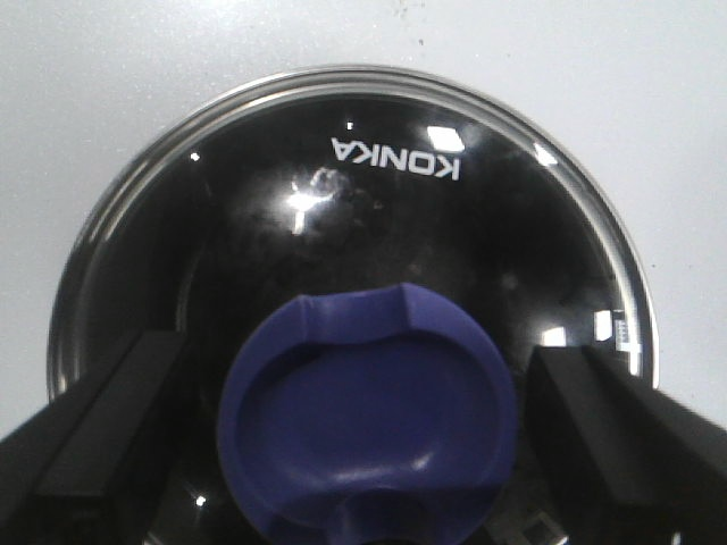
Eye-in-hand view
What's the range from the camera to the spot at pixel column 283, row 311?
Depth: 0.115m.
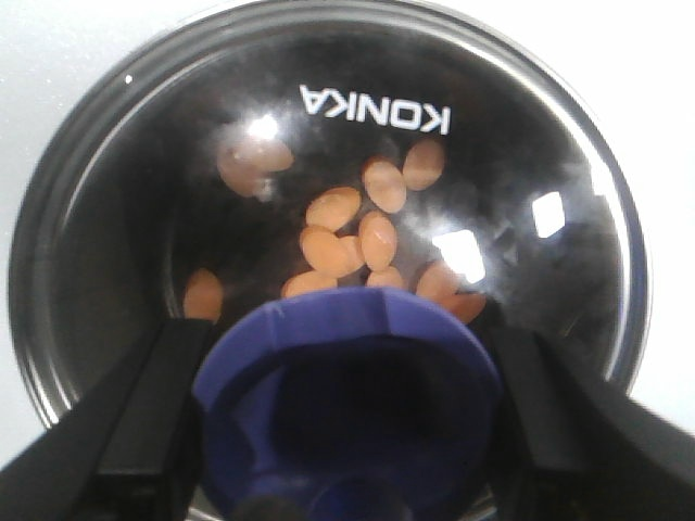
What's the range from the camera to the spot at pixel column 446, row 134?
Depth: 0.224m.
